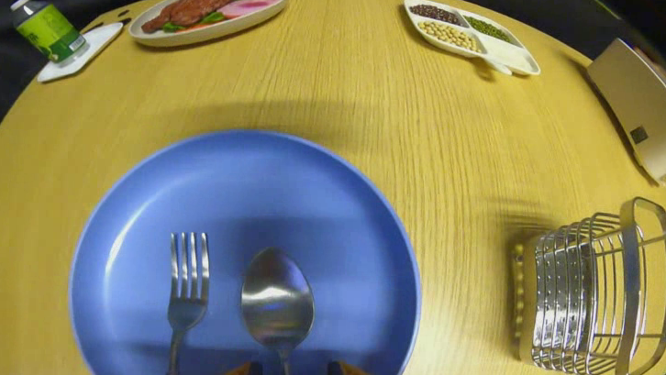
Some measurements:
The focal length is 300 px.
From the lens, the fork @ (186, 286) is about 15.5 cm away.
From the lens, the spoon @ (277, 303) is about 15.0 cm away.
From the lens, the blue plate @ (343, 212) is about 17.4 cm away.
